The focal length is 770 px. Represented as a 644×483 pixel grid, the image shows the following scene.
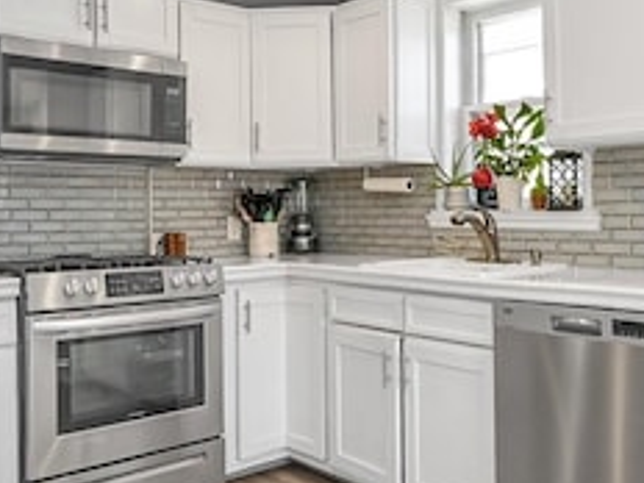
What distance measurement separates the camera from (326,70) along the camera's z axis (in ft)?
12.8

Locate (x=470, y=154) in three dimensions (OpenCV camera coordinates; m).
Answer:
(0.73, -0.43, 3.70)

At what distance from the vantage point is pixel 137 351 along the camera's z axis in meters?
3.16

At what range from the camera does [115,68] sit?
3292 millimetres

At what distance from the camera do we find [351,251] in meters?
4.31

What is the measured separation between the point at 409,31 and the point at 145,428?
2.16 meters

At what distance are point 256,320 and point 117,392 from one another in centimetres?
73

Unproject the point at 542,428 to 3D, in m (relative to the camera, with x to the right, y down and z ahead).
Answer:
(0.73, 0.62, 2.56)

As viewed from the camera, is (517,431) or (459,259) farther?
(459,259)

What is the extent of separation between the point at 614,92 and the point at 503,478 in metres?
1.42

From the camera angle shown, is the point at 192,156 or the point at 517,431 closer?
the point at 517,431

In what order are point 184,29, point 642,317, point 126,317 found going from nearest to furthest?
point 642,317
point 126,317
point 184,29

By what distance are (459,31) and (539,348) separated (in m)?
1.86

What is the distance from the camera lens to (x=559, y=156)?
3.28 m

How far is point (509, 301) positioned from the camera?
2646 millimetres

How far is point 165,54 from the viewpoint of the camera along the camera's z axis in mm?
3522

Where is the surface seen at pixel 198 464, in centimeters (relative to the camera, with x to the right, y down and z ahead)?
(-52, 93, 329)

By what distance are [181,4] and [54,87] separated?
0.81m

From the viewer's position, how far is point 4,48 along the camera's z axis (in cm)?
302

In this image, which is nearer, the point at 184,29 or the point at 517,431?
the point at 517,431

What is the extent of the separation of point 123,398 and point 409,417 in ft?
3.76

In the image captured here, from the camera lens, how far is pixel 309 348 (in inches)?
140

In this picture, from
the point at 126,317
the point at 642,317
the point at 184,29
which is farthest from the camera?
the point at 184,29
